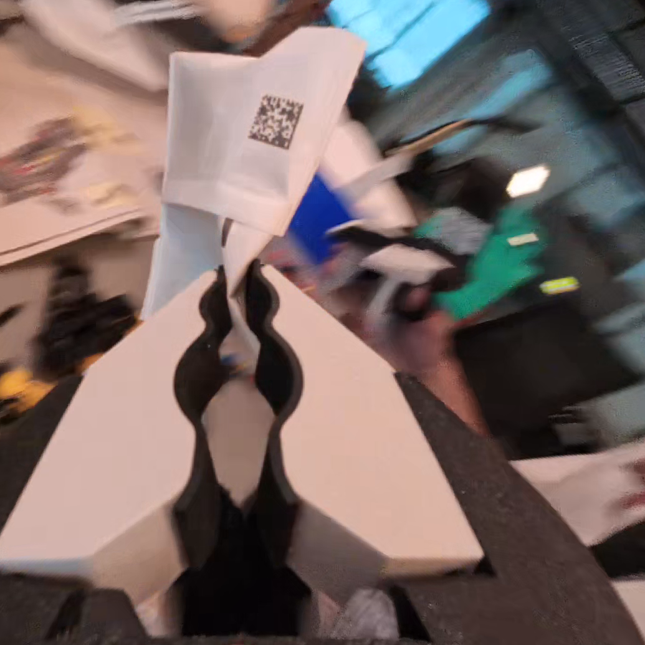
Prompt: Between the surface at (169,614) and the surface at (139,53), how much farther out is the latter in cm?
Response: 47 centimeters

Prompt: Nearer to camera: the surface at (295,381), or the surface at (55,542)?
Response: The surface at (55,542)

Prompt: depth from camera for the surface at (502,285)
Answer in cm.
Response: 160 centimeters

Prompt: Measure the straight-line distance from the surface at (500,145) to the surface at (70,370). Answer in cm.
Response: 563 centimeters

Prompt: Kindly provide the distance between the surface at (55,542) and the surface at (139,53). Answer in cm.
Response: 79 centimeters

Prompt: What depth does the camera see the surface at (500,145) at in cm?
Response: 528 centimeters

